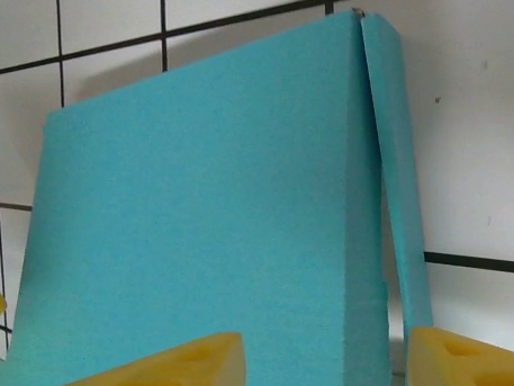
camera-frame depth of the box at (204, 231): 16.5 centimeters.
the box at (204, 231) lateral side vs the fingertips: Left.
